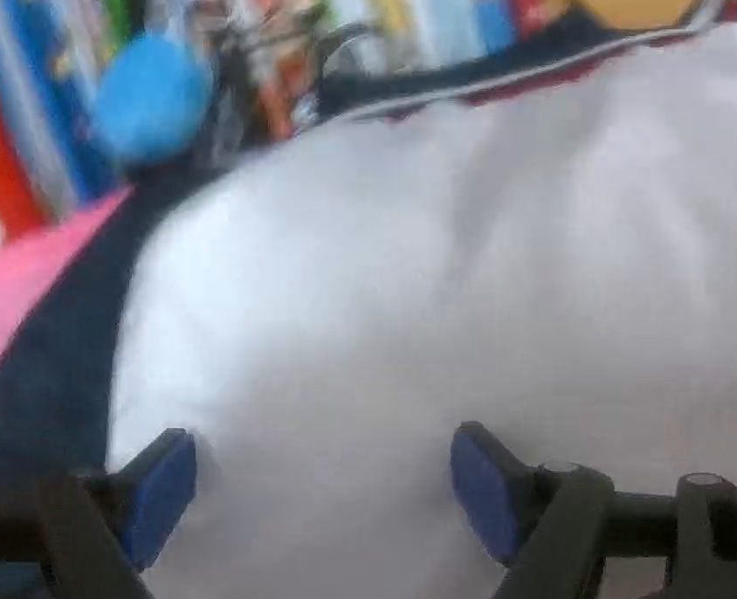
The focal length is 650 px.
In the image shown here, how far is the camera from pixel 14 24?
1.087 feet

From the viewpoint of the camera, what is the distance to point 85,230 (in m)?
0.37

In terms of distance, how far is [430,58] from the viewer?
431 mm

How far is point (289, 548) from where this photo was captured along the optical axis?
0.14 m

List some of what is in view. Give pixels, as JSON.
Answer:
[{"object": "red-striped collar", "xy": [594, 59]}]

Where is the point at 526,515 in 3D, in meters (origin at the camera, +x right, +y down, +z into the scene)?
(0.026, 0.035, 0.099)

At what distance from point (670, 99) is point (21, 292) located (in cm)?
33.2

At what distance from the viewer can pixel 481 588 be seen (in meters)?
0.12

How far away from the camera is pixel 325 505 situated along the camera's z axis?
0.15m

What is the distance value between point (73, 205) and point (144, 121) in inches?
3.67

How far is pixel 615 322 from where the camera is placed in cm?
16.0

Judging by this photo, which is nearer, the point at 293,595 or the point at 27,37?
the point at 293,595

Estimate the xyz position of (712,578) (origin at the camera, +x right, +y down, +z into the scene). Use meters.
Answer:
(0.041, 0.033, 0.065)

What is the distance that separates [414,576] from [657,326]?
0.09 m

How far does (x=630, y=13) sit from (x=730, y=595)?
1.354 feet

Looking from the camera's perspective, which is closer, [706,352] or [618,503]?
[618,503]

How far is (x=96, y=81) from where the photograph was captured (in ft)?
1.18

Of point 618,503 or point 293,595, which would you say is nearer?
point 618,503
